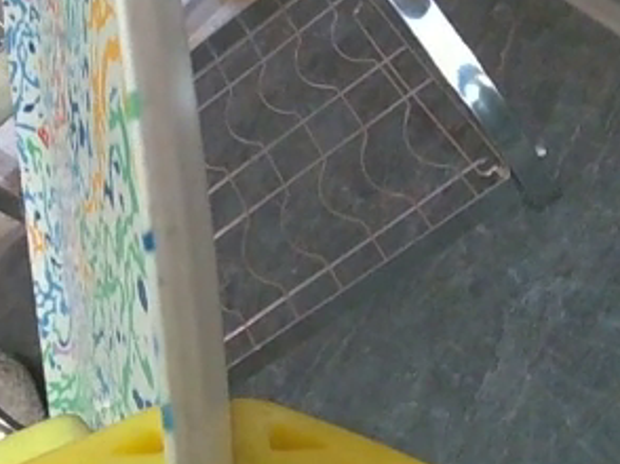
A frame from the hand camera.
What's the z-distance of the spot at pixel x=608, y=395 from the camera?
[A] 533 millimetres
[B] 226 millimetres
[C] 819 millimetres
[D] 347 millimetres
A
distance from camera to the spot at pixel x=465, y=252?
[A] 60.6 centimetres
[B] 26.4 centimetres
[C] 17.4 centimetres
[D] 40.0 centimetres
A
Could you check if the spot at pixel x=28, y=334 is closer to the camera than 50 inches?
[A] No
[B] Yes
B
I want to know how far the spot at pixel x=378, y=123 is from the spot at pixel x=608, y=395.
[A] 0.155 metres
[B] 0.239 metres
B
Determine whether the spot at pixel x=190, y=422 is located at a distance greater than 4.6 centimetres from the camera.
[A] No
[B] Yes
B
